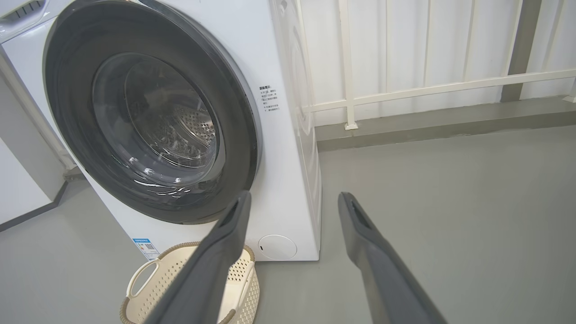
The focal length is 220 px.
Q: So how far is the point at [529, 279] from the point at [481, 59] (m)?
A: 1.05 meters
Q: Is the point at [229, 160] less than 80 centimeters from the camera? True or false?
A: True.
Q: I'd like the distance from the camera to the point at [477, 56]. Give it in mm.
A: It's 1027 millimeters away.
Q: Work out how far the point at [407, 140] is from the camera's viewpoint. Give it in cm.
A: I'd estimate 115 centimeters.
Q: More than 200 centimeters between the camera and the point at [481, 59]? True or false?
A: False.
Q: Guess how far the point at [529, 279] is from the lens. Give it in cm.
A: Approximately 44 centimeters.
